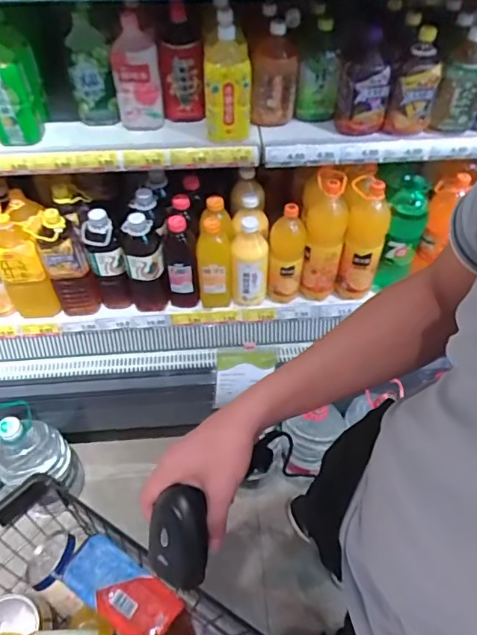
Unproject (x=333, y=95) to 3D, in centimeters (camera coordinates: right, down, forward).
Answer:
(22.1, -51.9, 115.6)

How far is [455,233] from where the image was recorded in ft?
1.296

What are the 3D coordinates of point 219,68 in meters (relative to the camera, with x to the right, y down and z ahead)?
(-0.039, -0.512, 1.015)

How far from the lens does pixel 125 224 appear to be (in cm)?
117.4

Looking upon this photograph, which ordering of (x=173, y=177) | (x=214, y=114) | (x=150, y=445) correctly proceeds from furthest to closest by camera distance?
(x=150, y=445)
(x=173, y=177)
(x=214, y=114)

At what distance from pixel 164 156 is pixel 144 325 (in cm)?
45.6

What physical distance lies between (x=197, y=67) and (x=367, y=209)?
502mm

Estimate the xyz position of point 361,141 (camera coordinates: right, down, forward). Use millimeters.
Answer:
(281, -402, 1127)

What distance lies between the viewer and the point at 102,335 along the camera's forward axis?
1349mm

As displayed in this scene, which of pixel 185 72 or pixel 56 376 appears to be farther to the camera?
pixel 56 376

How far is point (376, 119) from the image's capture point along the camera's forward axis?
1108mm

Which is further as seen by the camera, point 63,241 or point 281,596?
point 281,596

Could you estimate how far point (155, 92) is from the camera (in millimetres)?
1126

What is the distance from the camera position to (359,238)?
4.012 feet

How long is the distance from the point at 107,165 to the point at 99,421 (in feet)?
2.328

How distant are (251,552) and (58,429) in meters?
0.635

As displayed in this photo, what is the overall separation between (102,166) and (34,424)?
0.728 metres

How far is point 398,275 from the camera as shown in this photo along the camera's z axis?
134.0cm

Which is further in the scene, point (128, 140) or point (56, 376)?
point (56, 376)

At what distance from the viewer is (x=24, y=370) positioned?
1.348 metres

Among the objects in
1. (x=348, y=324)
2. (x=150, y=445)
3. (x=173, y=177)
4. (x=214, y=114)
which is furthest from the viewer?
(x=150, y=445)

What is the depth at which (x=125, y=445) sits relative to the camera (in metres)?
1.578

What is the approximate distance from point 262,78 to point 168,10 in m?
0.236
